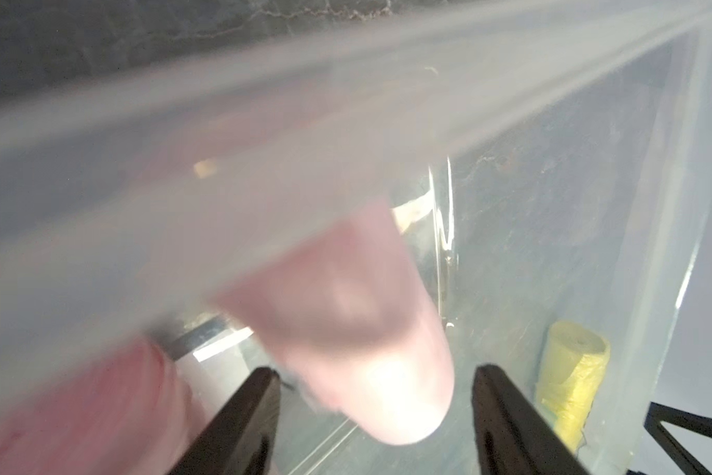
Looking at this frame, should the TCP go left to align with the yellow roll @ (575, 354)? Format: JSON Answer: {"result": false}
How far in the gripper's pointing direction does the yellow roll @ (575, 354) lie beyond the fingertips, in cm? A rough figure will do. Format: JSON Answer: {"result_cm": 16}
